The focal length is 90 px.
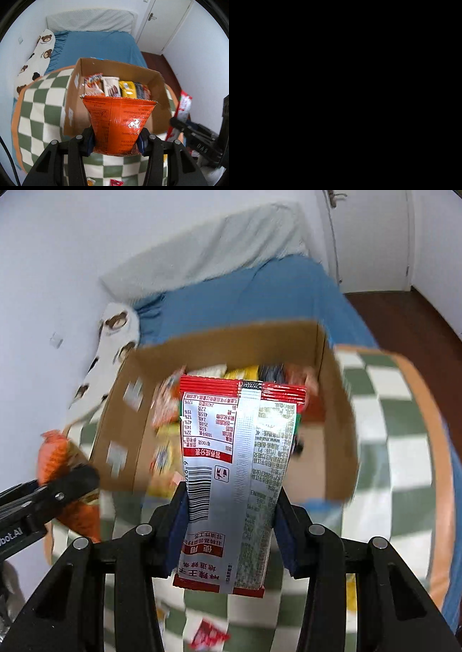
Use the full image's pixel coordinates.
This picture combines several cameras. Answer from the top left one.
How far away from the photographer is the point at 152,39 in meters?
1.472

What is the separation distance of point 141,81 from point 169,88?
0.259 meters

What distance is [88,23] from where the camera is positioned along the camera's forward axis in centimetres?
98.5

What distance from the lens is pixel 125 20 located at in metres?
1.022

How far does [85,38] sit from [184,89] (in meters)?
2.008

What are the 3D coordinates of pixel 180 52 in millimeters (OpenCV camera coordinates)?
(1388, -927, 1323)

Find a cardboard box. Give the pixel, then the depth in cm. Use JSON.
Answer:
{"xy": [160, 114], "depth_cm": 31.1}

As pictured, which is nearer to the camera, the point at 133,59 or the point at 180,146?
the point at 180,146

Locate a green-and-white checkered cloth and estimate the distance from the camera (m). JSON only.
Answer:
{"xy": [40, 109], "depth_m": 0.249}

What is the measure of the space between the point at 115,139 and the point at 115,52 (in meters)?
1.020

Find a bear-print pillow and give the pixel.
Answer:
[40,54]

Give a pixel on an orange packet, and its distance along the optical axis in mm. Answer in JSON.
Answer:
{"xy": [118, 121], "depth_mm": 83}

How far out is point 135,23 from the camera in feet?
3.639

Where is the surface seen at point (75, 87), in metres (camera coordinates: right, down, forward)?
(-0.130, -0.031, 0.271)

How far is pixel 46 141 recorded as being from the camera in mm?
220

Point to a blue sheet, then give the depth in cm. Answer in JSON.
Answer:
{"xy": [97, 44], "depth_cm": 95.2}

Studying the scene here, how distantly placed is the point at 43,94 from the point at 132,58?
0.937 meters

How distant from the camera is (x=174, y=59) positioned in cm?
153.2

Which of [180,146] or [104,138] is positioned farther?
[104,138]

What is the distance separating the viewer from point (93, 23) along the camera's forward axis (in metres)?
0.994

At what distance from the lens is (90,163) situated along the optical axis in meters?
0.241

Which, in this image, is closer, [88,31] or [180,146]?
[180,146]
